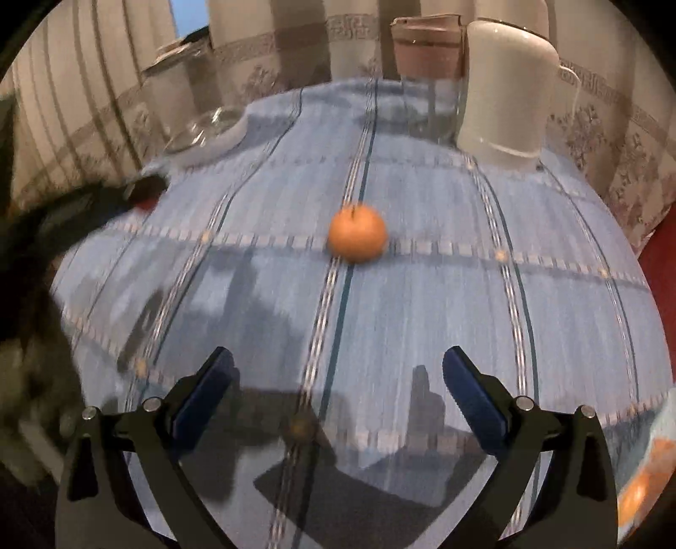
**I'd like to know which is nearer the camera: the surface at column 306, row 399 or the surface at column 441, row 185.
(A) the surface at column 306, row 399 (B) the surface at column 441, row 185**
(A)

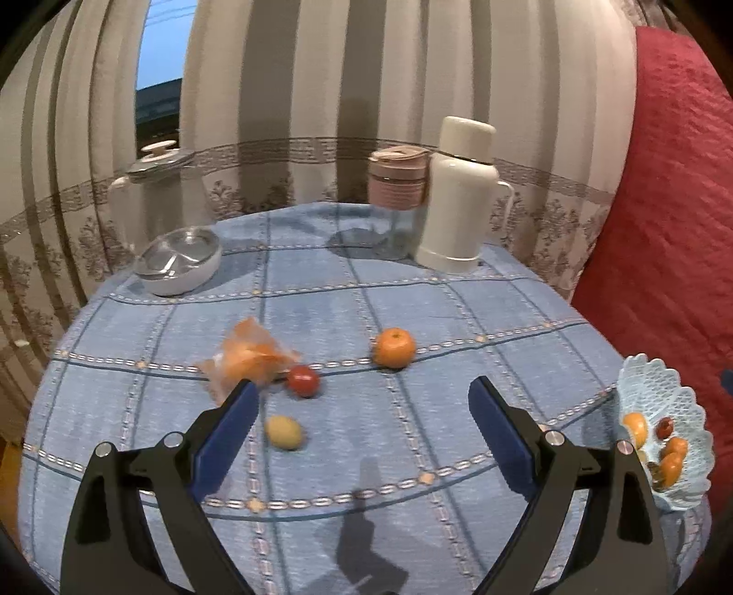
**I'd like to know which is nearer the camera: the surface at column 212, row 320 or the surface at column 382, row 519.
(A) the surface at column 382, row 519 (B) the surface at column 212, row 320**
(A)

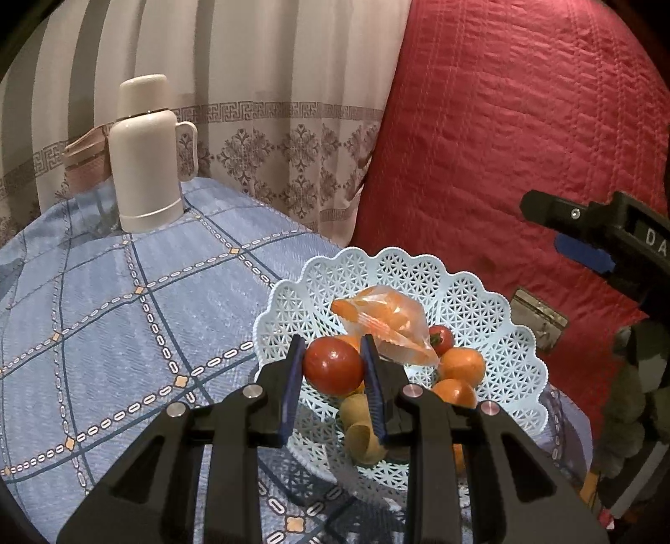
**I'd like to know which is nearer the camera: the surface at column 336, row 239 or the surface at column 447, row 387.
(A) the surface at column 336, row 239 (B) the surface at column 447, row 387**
(B)

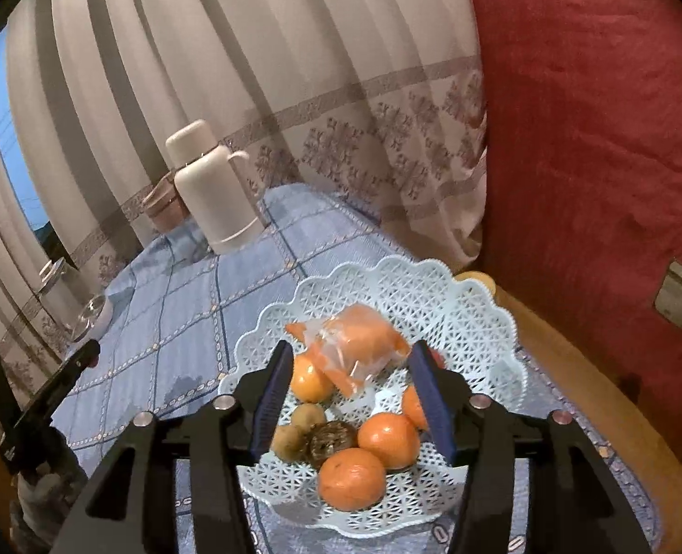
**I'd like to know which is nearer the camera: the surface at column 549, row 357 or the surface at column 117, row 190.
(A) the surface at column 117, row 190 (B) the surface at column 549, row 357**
(A)

